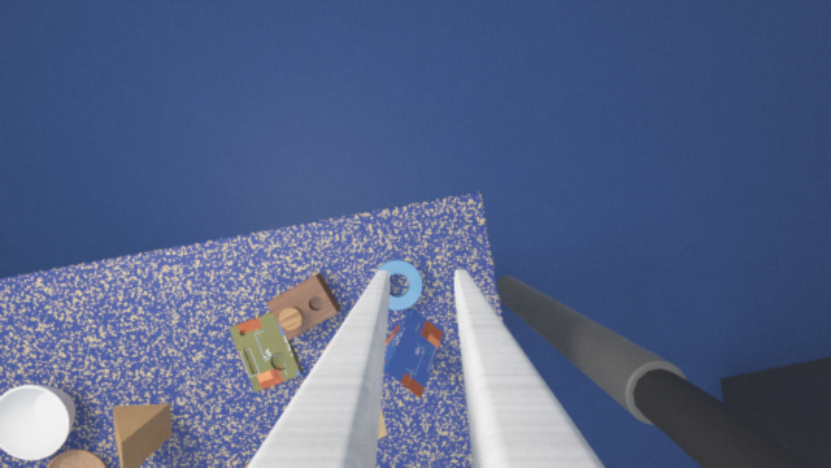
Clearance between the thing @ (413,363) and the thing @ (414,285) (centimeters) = 0.6 cm
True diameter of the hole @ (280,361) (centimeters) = 2.5 cm
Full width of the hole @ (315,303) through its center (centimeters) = 1.9 cm
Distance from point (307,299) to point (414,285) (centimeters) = 14.0 cm
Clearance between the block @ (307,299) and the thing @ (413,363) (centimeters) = 7.6 cm
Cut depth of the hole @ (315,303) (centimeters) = 1.0 cm
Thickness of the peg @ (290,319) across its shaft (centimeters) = 2.8 cm
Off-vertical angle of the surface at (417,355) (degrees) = 29°
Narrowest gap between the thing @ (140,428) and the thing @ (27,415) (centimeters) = 4.0 cm
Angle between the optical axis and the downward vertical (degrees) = 3°
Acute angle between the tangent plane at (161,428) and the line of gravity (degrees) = 0°
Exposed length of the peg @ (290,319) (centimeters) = 1.3 cm
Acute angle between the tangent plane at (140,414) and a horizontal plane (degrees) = 90°
